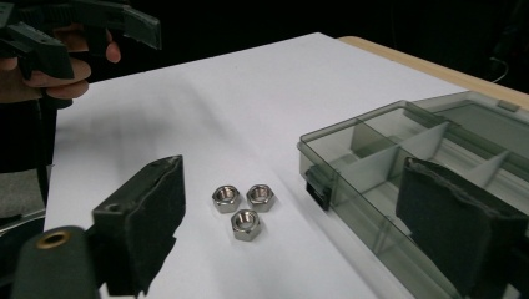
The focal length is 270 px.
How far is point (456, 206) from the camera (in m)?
0.070
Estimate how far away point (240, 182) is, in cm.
25.4
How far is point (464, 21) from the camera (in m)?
1.090
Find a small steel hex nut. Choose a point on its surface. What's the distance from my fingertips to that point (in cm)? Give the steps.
Where the fingertips would meet: at (285, 170), depth ≈ 11.2 cm
Small steel hex nut: at (261, 198), depth ≈ 23.1 cm
Forward = object depth − fingertip depth = 23.1 − 11.2 = 11.9 cm
Right of the fingertips ≈ -1.1 cm
Down from the fingertips ≈ 3.3 cm
Total distance = √(forward² + right² + down²) = √(11.9² + (-1.1)² + 3.3²) = 12.4 cm
